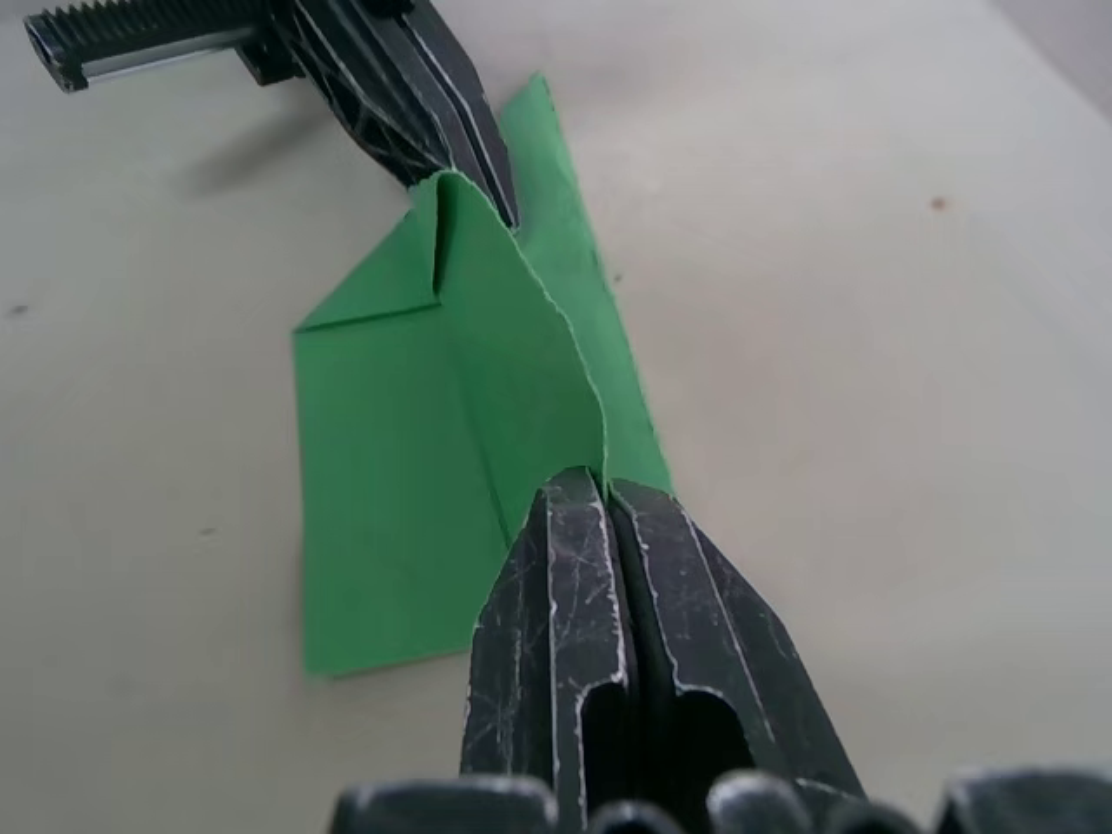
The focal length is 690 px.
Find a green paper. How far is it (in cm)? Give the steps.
Pixel: (464, 369)
Opposite edges: (299, 426), (620, 325)
Span in the image = √((620 - 299)² + (426 - 325)²) = 337 px
Actual span ≈ 7.4 cm
Distance = focal length × actual span / span in the image = 690 × 7.4 / 337 = 15.2 cm
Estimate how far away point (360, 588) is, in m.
0.130
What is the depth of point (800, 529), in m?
0.136
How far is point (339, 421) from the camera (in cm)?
14.4
